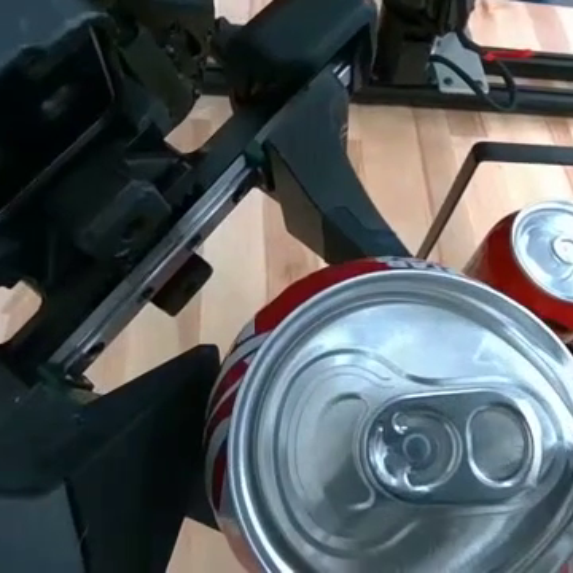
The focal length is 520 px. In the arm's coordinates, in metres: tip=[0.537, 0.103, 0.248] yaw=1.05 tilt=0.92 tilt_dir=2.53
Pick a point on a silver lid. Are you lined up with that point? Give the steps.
Silver lid: at (417, 454)
Spot straight below the gripper: (401, 372)
Gap right in the picture ≈ -0.003 m
Gap up in the picture ≈ -0.023 m
Picture right, in the arm's axes = (cos(yaw), sin(yaw)) = (cos(1.05), sin(1.05)) = (0.498, 0.867)
Picture up, in the arm's axes = (-sin(yaw), cos(yaw)) = (-0.867, 0.498)
Move = gap right × picture right + gap up × picture up = -0.003 × (0.498, 0.867) + (-0.023) × (-0.867, 0.498) = (0.018, -0.014) m
Goal = tip + move = (0.537, 0.103) + (0.018, -0.014) = (0.555, 0.089) m
Length of the move = √(0.018² + (-0.014)²) = 0.023 m
Lined up (within 0.02 m)? 0.023 ≥ 0.02, so no
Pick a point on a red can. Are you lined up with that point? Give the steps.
Red can: at (549, 257)
Spot straight below the gripper: (401, 372)
Gap right in the picture ≈ 0.082 m
Gap up in the picture ≈ 0.084 m
Picture right, in the arm's axes = (cos(yaw), sin(yaw)) = (cos(1.05), sin(1.05)) = (0.498, 0.867)
Picture up, in the arm's axes = (-sin(yaw), cos(yaw)) = (-0.867, 0.498)
Move = gap right × picture right + gap up × picture up = 0.082 × (0.498, 0.867) + 0.084 × (-0.867, 0.498) = (-0.032, 0.113) m
Goal = tip + move = (0.537, 0.103) + (-0.032, 0.113) = (0.505, 0.216) m
Length of the move = √((-0.032)² + 0.113²) = 0.117 m
Lined up (within 0.02 m)? 0.117 ≥ 0.02, so no
